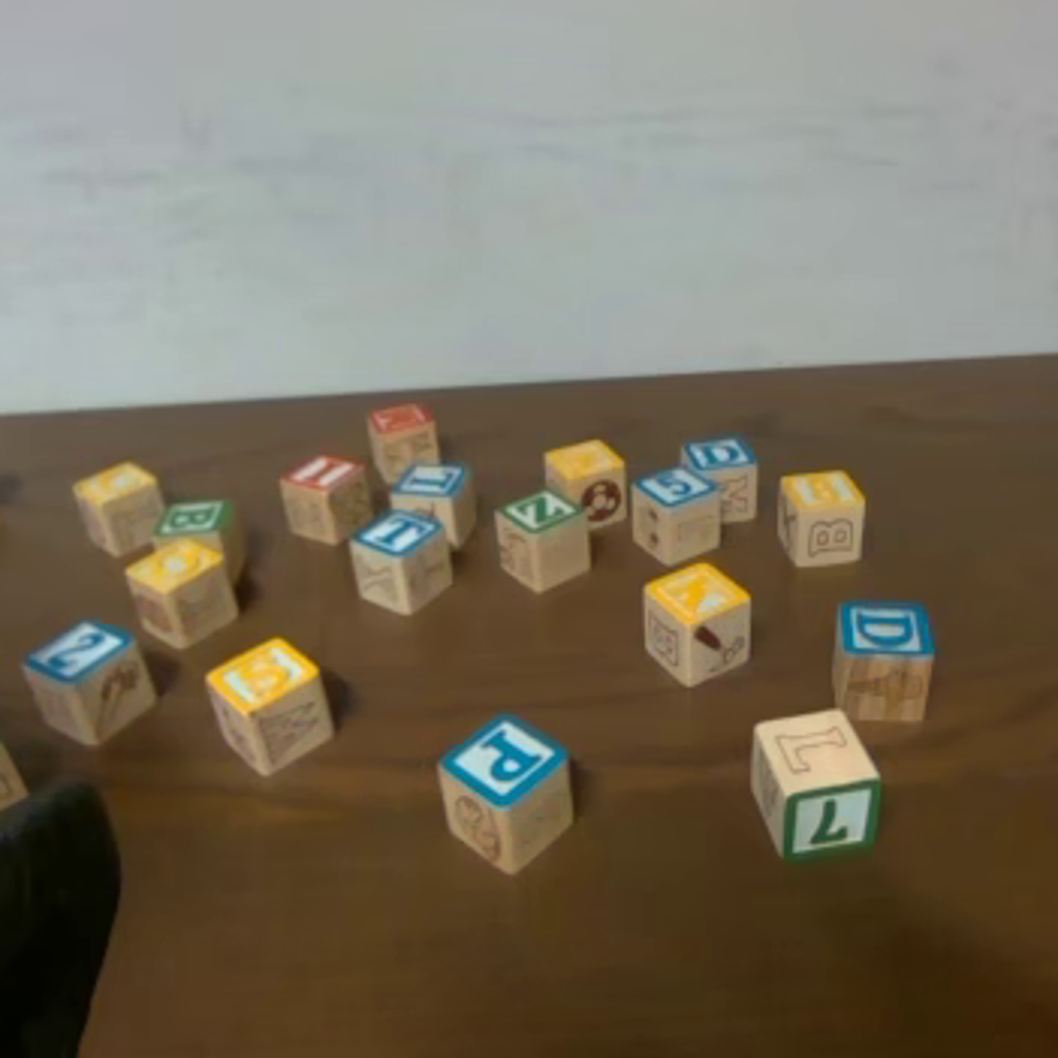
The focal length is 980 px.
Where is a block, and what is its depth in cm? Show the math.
Location: (504, 770)
Edge pixels: (457, 837), (557, 746)
Size in pixels = sqrt((557 - 457)^2 + (837 - 746)^2) = 135 px
Actual size: about 4.4 cm
Depth = focal length * actual size / size in pixels = 980 * 4.4 / 135 = 31.9 cm
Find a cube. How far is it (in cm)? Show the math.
Location: (812, 773)
Edge pixels: (802, 715), (828, 854)
Size in pixels = sqrt((828 - 802)^2 + (854 - 715)^2) = 141 px
Actual size: about 4.2 cm
Depth = focal length * actual size / size in pixels = 980 * 4.2 / 141 = 29.2 cm
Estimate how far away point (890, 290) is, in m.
0.610
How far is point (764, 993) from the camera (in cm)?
26.4
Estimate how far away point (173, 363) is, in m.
0.611
